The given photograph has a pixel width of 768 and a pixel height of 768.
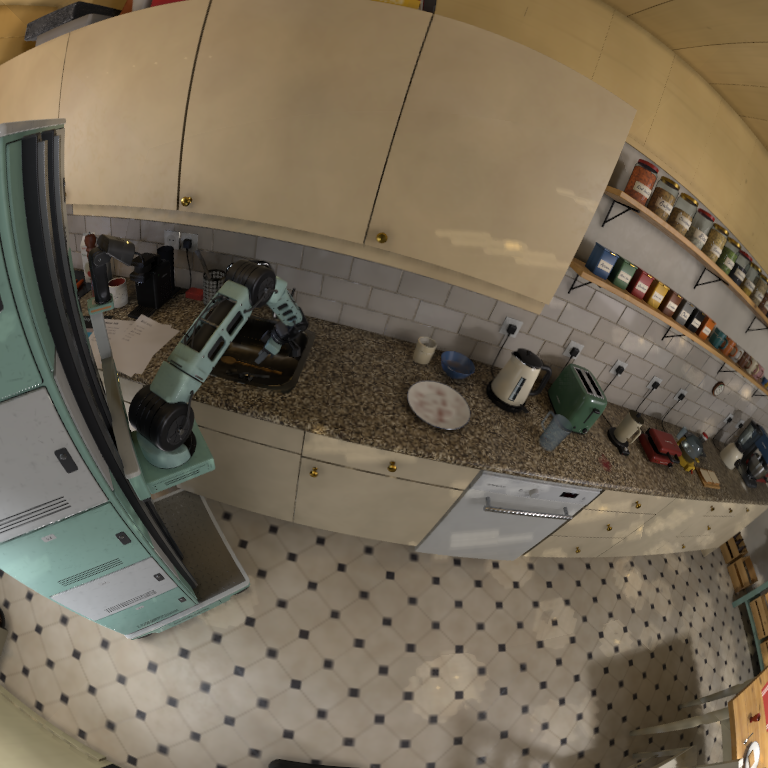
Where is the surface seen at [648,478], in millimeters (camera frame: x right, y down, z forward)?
(1224, 437, 1244)

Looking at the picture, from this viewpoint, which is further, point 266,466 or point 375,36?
point 266,466

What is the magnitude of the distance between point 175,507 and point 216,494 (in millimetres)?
237

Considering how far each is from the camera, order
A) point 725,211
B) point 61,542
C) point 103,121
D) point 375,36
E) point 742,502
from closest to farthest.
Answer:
point 61,542, point 375,36, point 103,121, point 725,211, point 742,502

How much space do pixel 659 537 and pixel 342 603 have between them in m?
1.958

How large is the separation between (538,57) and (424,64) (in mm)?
296

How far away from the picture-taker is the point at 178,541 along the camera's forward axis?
1.254 m

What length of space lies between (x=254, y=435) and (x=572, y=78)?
1.434 m

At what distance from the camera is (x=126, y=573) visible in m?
0.637

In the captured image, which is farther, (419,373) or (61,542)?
(419,373)

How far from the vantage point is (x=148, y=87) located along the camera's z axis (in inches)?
22.97

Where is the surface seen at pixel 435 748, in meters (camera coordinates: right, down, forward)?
(0.228, 1.613, 0.918)

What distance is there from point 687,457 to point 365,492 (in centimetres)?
173.5

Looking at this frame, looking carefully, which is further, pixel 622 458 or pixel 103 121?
pixel 622 458

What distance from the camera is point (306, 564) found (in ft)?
4.979

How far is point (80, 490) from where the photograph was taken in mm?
421

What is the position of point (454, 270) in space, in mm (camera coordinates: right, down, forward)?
(204, -328, 955)

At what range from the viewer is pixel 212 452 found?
1.192 meters

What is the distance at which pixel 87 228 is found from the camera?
1157 millimetres

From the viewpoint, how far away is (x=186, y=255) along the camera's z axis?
1.277 m

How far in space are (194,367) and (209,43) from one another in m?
0.896

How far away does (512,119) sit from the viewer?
26.00 inches

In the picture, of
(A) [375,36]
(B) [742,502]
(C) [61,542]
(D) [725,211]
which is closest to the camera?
(C) [61,542]
